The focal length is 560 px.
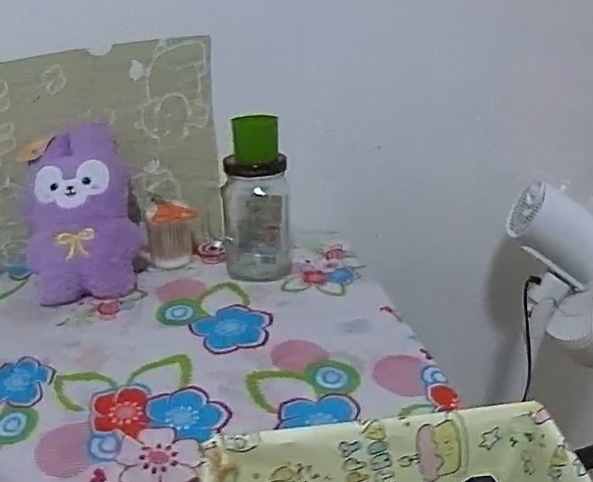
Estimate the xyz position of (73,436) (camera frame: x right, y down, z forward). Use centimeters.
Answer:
(-17.6, 15.4, 39.9)

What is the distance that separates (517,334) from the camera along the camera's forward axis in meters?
0.971

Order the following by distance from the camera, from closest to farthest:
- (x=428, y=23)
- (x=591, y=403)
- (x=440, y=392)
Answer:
(x=440, y=392) < (x=428, y=23) < (x=591, y=403)

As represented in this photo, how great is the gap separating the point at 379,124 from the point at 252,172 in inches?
9.80

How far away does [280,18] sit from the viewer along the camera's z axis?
687 mm

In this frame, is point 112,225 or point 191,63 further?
point 191,63

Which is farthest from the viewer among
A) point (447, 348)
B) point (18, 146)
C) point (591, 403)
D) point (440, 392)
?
point (591, 403)

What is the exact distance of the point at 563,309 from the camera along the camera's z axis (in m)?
0.751

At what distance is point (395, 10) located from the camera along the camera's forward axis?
714mm

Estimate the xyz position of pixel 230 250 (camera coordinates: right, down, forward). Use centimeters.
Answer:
(-7.8, 1.2, 65.4)

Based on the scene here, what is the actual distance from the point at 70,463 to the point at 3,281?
388mm

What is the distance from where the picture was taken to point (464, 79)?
77.3cm

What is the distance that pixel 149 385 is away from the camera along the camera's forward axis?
1.526ft

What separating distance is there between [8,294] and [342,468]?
1.719 ft

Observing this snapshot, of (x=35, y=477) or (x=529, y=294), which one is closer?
(x=35, y=477)

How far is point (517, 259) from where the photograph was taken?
0.909 meters

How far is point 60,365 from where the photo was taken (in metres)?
0.490

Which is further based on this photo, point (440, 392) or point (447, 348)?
point (447, 348)

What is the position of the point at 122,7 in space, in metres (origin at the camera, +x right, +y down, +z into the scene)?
(-0.206, -0.299, 0.634)

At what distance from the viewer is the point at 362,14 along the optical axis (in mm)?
708

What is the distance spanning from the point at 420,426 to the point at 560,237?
0.516 metres

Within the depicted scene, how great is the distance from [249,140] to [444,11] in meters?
0.366

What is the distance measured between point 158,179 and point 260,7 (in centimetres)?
26.6
